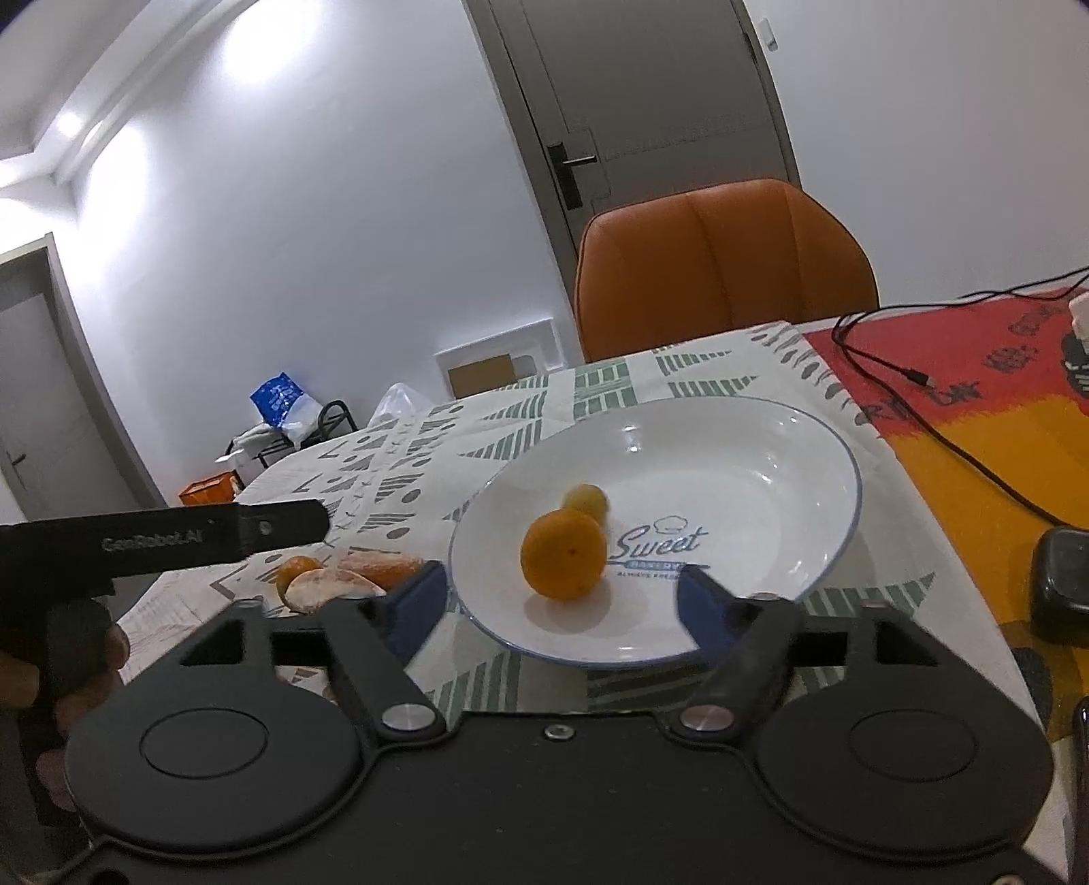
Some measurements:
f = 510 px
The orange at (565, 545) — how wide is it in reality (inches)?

1.6

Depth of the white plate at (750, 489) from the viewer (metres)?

0.270

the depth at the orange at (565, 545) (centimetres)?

23.4

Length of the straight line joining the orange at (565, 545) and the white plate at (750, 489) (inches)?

4.4

